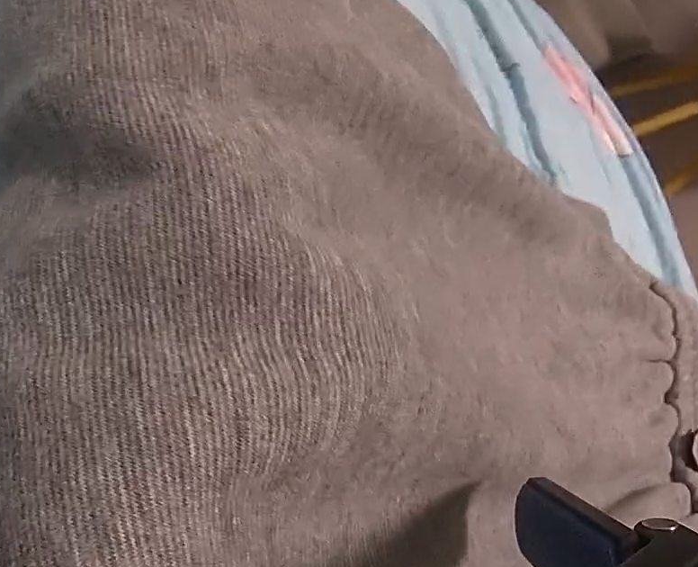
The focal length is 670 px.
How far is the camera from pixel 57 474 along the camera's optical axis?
79 millimetres

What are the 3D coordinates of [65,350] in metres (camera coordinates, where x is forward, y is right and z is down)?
(0.084, -0.038, 0.009)

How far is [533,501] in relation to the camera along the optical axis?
4.95 inches

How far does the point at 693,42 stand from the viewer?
72.59 inches

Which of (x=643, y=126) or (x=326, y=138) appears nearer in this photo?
(x=326, y=138)

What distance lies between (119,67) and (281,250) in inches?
1.62

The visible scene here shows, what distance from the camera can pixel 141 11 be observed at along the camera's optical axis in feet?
0.366

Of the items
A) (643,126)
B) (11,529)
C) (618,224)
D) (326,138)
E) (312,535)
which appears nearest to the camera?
(11,529)

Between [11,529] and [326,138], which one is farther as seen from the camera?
[326,138]

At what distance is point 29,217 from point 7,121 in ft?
0.064

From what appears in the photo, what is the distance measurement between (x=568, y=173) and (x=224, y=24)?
14.70 inches

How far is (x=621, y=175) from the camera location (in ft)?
1.953

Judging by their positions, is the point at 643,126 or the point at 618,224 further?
the point at 643,126

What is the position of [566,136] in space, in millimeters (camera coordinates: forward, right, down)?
(496, 169, -115)

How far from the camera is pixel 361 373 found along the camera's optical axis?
103mm

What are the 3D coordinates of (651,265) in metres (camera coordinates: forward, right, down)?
(0.574, 0.278, -0.019)

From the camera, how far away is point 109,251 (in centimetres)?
8.9

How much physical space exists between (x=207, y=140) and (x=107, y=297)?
0.092 ft

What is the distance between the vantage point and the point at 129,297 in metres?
0.089

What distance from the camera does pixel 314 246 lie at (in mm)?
103

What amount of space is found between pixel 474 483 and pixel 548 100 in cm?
42.5

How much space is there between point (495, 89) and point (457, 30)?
1.86 inches

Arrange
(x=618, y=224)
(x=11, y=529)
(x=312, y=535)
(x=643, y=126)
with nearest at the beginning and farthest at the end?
(x=11, y=529) → (x=312, y=535) → (x=618, y=224) → (x=643, y=126)
